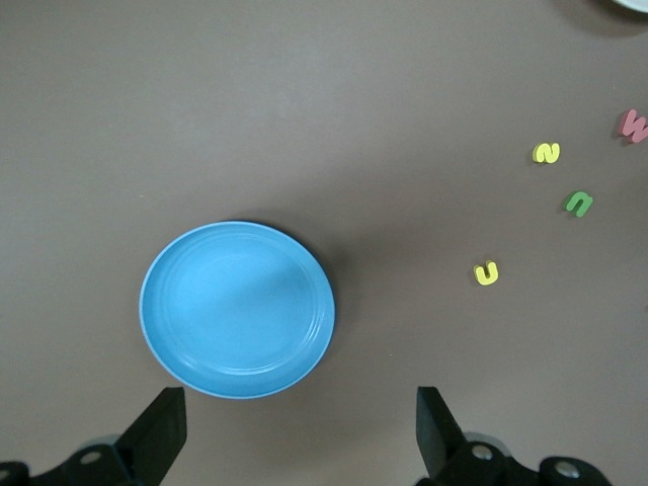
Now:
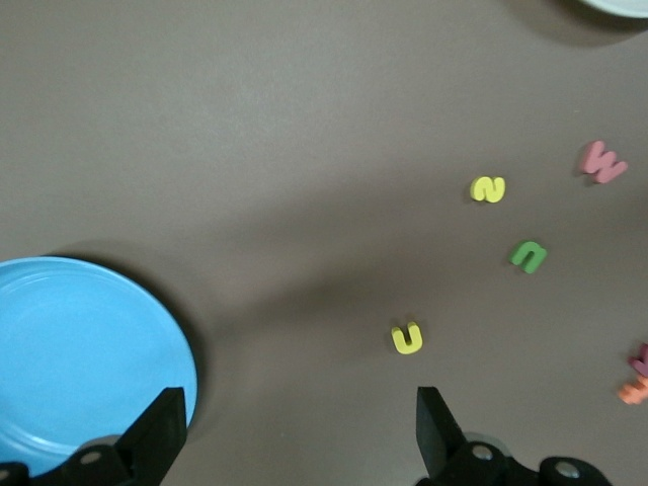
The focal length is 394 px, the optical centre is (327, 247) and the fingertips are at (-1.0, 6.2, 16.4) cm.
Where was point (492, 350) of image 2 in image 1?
[552, 280]
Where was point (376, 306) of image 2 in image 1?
[462, 248]
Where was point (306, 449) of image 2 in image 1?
[409, 365]
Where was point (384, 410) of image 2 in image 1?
[469, 331]
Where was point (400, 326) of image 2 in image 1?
[480, 263]
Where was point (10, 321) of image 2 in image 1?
[194, 273]
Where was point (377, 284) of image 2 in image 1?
[462, 230]
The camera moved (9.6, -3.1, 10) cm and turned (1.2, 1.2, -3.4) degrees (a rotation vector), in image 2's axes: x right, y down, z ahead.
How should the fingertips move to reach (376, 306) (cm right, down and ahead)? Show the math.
Same point in image 1: (462, 248)
Lens distortion: small
With the camera's turn undone = (462, 248) rotated by (-1.2, -1.2, 3.4) degrees = (452, 264)
Shift in x = 452 - 376 = 76 px
Pixels from centre = 452 - 327 = 125 px
Depth = (focal length · move right - pixels from centre · move ahead) / shift = (394 · 9.6 - 125 · 10) / 76 = (3782.4 - 1250) / 76 = 2532.4 / 76 = 33.3 cm
Right of the camera = (x - centre x) · depth / focal length = (376 - 327) · 33.3 / 394 = 4.1 cm
Down from the camera = (y - centre y) · depth / focal length = (306 - 247) · 33.3 / 394 = 5.0 cm
Offset = (right, down, depth) - fingertips = (4.1, 5.0, 33.3) - (-1.0, 6.2, 16.4) = (5.1, -1.2, 16.9) cm
Between the fingers? no
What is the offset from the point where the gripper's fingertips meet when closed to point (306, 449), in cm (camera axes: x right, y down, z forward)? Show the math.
Same point in image 1: (409, 365)
Lens distortion: small
With the camera's turn undone = (409, 365) rotated by (-1.2, -1.2, 3.4) degrees = (394, 378)
Shift in x = 394 - 306 = 88 px
Pixels from centre = 394 - 327 = 67 px
Depth = (focal length · move right - pixels from centre · move ahead) / shift = (394 · 9.6 - 67 · 10) / 88 = (3782.4 - 670) / 88 = 3112.4 / 88 = 35.4 cm
Right of the camera = (x - centre x) · depth / focal length = (306 - 327) · 35.4 / 394 = -1.9 cm
Down from the camera = (y - centre y) · depth / focal length = (449 - 247) · 35.4 / 394 = 18.1 cm
Offset = (right, down, depth) - fingertips = (-1.9, 18.1, 35.4) - (-1.0, 6.2, 16.4) = (-0.9, 11.9, 19.0) cm
Between the fingers? no
